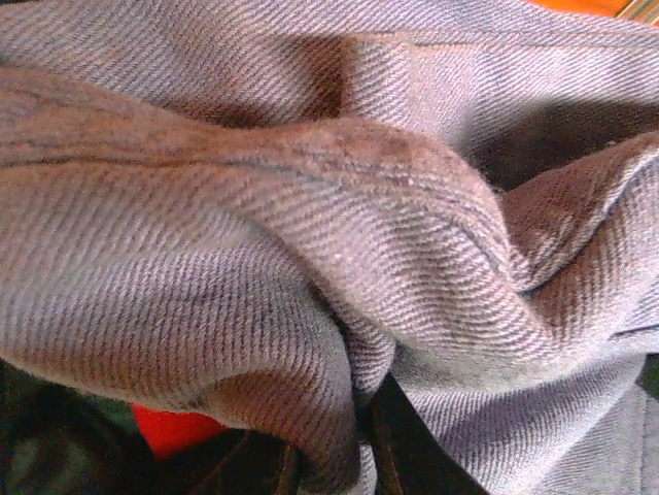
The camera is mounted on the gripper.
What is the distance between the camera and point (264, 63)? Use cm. 8.9 centimetres
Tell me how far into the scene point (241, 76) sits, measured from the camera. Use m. 0.089 metres
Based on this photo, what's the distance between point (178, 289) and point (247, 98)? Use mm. 45 millimetres
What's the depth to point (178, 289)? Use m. 0.077 metres
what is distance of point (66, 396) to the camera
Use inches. 9.2 inches
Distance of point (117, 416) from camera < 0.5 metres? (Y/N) Y
